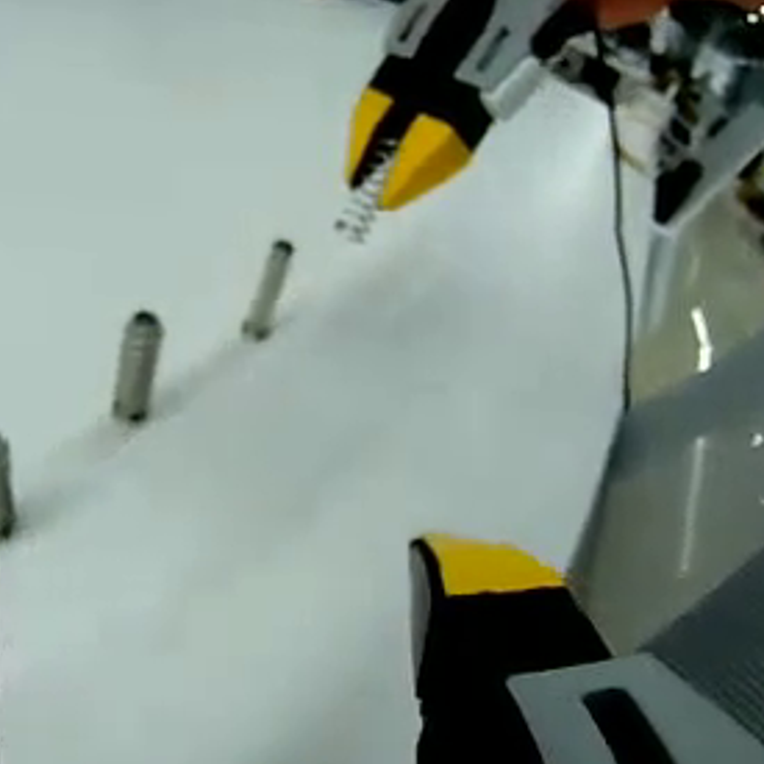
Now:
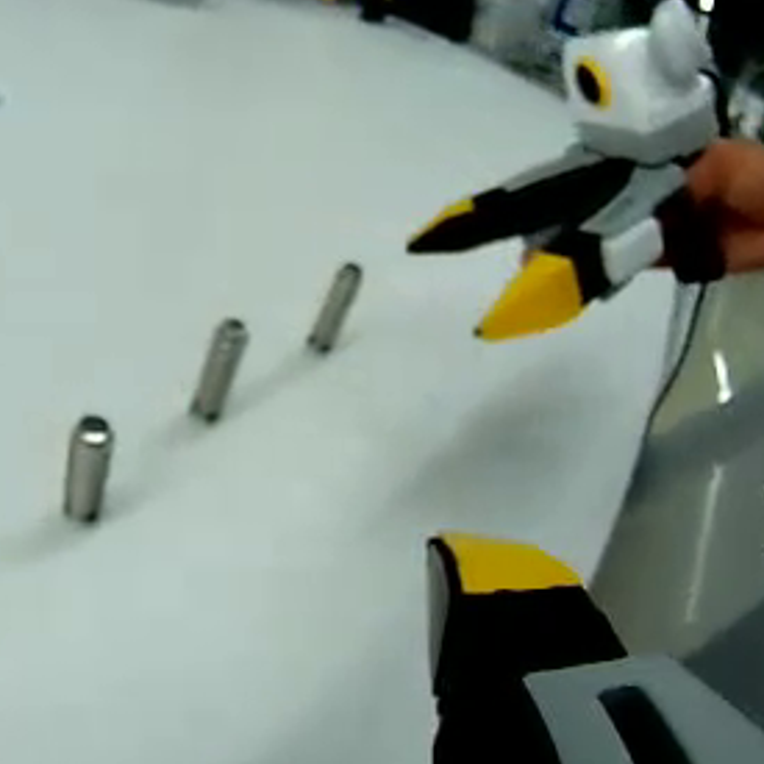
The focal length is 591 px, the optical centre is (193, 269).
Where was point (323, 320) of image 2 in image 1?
[258, 305]
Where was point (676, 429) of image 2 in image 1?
[657, 396]
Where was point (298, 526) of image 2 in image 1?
[233, 528]
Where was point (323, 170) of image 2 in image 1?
[267, 145]
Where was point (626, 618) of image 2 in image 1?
[605, 603]
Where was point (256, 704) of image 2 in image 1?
[191, 722]
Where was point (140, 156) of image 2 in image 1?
[72, 143]
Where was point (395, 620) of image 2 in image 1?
[343, 626]
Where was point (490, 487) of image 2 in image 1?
[448, 474]
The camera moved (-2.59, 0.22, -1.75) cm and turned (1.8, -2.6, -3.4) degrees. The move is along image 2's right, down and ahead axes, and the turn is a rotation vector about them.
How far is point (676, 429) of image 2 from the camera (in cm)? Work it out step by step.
Same point in image 1: (657, 396)
Lens distortion: too large to triangulate
Depth ≈ 31.0 cm
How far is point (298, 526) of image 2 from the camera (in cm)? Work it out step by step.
Same point in image 1: (233, 528)
Lens distortion: too large to triangulate
Depth ≈ 24.0 cm
